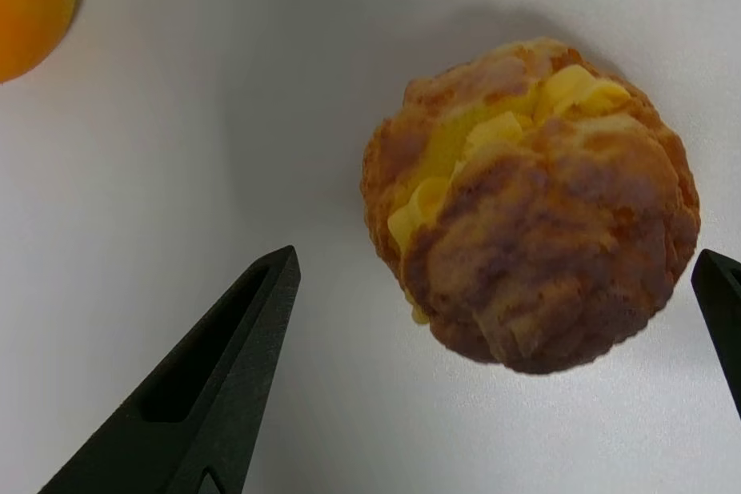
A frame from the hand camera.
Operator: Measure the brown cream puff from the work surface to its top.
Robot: 0.064m
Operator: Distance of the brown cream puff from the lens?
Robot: 0.094m
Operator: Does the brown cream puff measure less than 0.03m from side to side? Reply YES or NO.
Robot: NO
